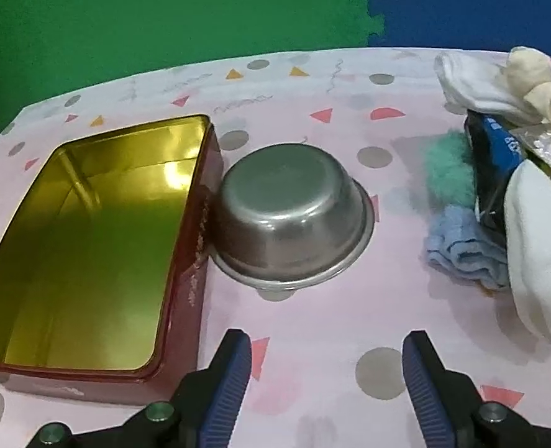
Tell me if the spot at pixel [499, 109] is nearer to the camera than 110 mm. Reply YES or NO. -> NO
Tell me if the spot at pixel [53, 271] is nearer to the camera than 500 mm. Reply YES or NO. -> YES
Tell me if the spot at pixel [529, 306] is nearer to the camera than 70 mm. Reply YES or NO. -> NO
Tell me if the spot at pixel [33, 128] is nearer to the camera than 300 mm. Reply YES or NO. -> NO
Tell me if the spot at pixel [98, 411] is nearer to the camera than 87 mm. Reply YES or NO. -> NO
